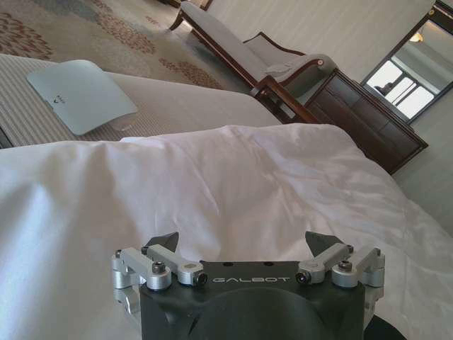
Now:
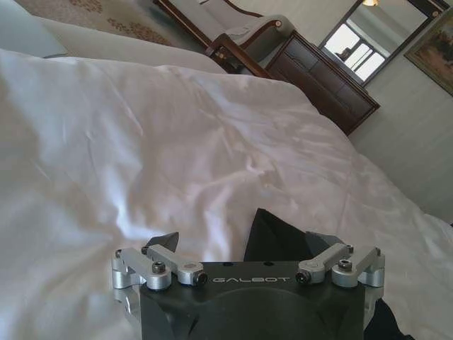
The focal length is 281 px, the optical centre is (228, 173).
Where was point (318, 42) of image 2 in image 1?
[361, 79]
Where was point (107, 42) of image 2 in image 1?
[166, 91]
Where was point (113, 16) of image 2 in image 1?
[164, 56]
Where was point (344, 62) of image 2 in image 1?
[386, 97]
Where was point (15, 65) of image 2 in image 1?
[119, 158]
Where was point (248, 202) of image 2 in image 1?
hidden
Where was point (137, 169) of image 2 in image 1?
[216, 252]
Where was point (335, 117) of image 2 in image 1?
[378, 155]
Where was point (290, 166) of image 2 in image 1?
[346, 226]
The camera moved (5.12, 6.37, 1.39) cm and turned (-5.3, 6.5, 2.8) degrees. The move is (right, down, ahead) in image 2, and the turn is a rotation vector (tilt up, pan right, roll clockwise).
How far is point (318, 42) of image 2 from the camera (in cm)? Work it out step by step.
Match in image 1: (361, 79)
Lens distortion: small
With the camera's turn undone = (361, 79) rotated by (5.3, -6.5, -2.8) degrees = (323, 48)
Shift in y = 48 - 42 = 6 px, too small to triangulate
Estimated depth ≈ 307.1 cm
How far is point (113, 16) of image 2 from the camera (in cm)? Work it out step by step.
Match in image 1: (164, 56)
Lens distortion: small
With the camera's turn undone = (164, 56) rotated by (5.3, -6.5, -2.8) degrees = (119, 24)
Shift in y = 24 - 16 = 8 px, too small to triangulate
Estimated depth ≈ 232.1 cm
